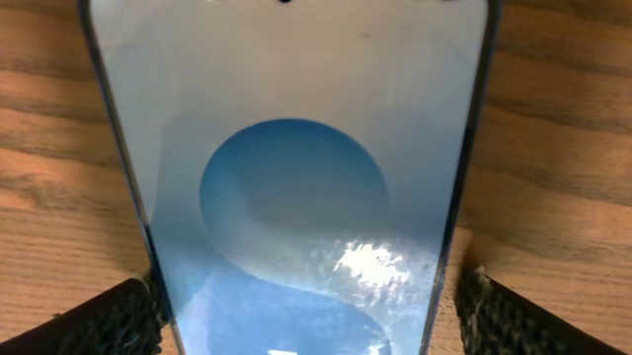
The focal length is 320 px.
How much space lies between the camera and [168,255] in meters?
0.088

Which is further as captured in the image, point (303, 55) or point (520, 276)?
point (520, 276)

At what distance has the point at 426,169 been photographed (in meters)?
0.077

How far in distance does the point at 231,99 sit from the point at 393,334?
8.4 centimetres

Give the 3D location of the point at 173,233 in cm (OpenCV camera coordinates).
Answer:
(-3.9, 1.5, 8.5)

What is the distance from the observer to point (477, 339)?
0.092 meters

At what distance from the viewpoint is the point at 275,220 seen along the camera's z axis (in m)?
0.081

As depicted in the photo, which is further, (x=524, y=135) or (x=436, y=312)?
(x=436, y=312)

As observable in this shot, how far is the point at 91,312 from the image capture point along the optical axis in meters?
0.069

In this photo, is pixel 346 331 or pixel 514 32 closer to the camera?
pixel 514 32

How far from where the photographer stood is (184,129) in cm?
7.3

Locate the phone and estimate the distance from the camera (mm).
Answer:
[295, 177], 77 mm

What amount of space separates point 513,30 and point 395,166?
0.122ft

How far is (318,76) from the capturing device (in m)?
0.067

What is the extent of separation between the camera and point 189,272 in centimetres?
9.0

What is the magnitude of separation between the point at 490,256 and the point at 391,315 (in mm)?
33

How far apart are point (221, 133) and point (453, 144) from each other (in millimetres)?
54

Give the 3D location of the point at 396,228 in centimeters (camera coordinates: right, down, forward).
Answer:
(2.0, 1.3, 8.3)
